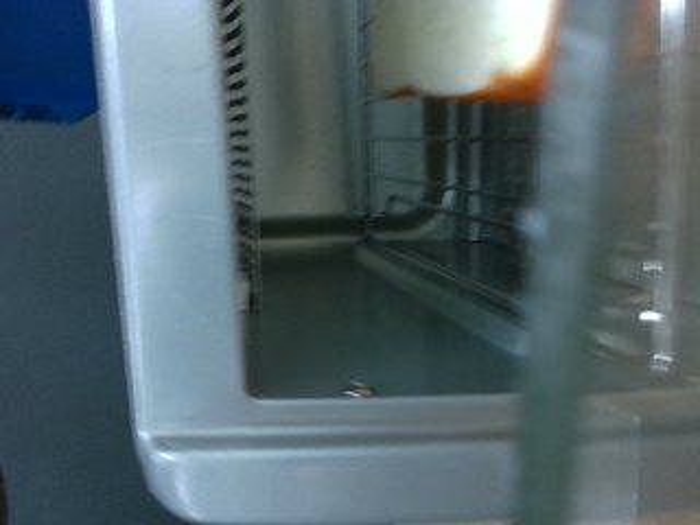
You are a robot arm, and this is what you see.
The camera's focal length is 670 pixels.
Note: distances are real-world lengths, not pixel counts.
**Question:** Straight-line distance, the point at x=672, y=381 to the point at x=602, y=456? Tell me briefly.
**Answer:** 2.5 cm or so.

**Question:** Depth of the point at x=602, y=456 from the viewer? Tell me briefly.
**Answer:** Roughly 14.6 cm.

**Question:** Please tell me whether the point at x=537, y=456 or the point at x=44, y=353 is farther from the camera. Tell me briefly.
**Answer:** My answer is the point at x=44, y=353.

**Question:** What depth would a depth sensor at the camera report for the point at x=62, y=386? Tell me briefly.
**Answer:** Somewhere near 54.6 cm.

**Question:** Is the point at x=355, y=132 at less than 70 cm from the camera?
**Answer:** Yes.

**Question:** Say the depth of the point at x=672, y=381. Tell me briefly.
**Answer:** The depth is 15.3 cm.

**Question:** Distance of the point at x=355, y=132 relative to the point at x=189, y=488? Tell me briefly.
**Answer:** Just about 26.2 cm.

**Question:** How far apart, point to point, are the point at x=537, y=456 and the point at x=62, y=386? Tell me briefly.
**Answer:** Somewhere around 49.3 cm.

